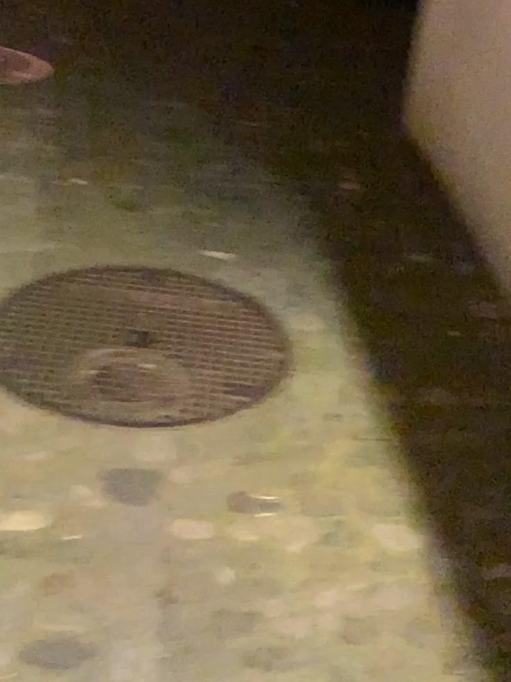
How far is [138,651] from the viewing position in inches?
67.3

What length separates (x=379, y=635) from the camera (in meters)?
1.79

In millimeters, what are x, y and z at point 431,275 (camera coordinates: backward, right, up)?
(-2996, 473, 177)

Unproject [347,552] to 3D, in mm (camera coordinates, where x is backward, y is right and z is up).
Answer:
(-1962, 157, -359)

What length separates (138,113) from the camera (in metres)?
3.98

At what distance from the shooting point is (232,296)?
9.09 ft

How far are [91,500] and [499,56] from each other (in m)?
1.52

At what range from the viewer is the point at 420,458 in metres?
2.24

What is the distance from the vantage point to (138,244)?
2974mm

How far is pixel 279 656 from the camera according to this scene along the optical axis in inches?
68.2

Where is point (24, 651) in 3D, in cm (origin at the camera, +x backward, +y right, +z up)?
(-168, -34, -45)

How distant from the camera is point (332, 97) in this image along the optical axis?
451 cm

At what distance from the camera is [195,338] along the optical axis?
2.57 metres
